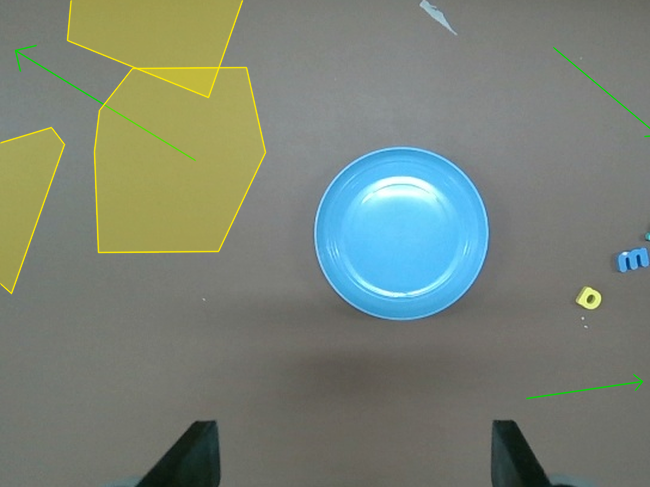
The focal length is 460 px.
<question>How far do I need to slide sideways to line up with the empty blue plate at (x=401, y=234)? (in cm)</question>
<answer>Probably 2.8 cm to the right.</answer>
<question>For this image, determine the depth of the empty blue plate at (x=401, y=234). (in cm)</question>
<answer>I'd estimate 54.5 cm.</answer>
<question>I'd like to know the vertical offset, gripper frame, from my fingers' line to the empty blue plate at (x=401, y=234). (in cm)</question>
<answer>About 5.4 cm up.</answer>
